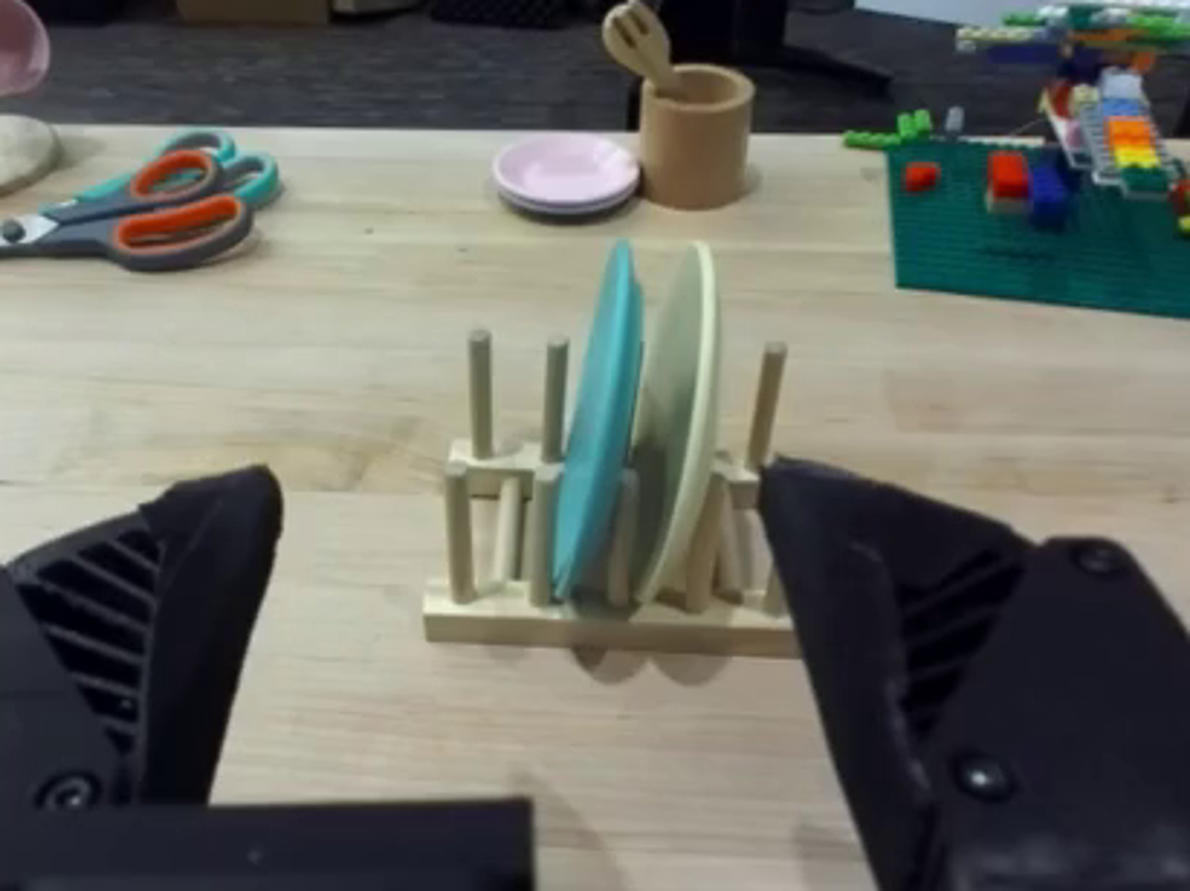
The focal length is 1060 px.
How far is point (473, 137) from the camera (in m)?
0.64
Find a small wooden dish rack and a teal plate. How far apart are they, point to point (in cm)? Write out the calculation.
Small wooden dish rack: at (542, 617), depth ≈ 33.9 cm
Teal plate: at (595, 423), depth ≈ 29.7 cm
Difference across the image ≈ 6.4 cm
Depth difference = 33.9 − 29.7 = 4.2 cm
Distance = √(difference across the image² + depth difference²) = √(6.4² + 4.2²) = 7.7 cm
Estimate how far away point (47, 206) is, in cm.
54.6
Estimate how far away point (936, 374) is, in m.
0.46
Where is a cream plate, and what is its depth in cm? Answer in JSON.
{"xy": [678, 423], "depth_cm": 29.6}
